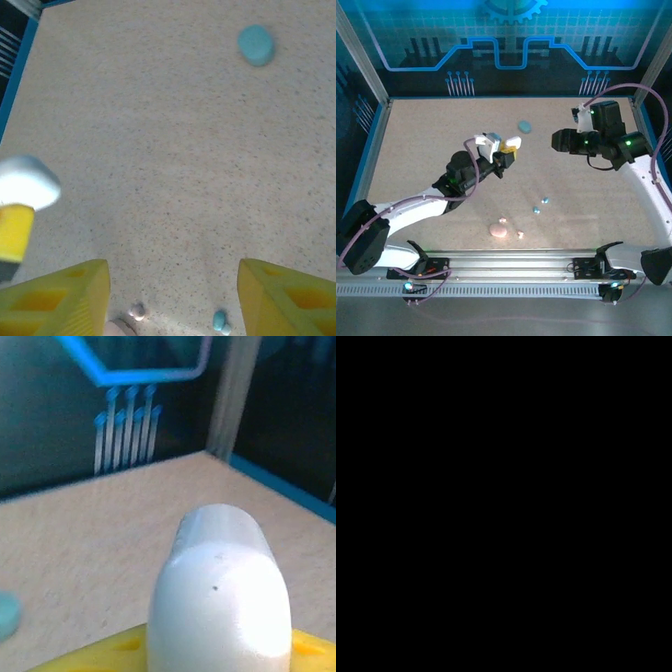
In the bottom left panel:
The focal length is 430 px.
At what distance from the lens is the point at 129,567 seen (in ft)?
1.644

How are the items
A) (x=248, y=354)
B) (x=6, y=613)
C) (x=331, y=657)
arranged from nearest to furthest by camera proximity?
(x=331, y=657), (x=6, y=613), (x=248, y=354)

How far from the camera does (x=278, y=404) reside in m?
0.752

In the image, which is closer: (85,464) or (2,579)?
(2,579)

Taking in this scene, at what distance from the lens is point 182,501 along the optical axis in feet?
2.127

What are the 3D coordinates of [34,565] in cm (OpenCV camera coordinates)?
(-14.5, 6.7, 48.4)

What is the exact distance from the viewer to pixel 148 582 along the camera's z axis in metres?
0.483

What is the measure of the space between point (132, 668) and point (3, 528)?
1.646 feet

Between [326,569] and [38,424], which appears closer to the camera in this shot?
[326,569]

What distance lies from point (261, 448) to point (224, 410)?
0.328ft

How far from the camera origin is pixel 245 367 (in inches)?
30.17

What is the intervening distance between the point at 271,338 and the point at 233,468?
239mm

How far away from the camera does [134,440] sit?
72.1 centimetres

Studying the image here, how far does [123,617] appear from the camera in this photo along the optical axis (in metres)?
0.434

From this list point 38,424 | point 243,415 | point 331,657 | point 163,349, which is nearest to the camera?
point 331,657

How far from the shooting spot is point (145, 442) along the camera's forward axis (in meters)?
0.739

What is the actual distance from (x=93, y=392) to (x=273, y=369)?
1.070ft

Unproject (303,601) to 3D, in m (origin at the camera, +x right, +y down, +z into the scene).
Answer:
(0.160, 0.115, 0.491)

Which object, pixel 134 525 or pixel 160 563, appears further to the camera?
pixel 134 525

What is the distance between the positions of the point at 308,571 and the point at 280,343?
0.407 metres

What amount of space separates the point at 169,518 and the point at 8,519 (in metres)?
0.206

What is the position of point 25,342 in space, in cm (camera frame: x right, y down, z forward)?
(-17.0, -19.5, 52.5)

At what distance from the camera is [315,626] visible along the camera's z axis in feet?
1.496
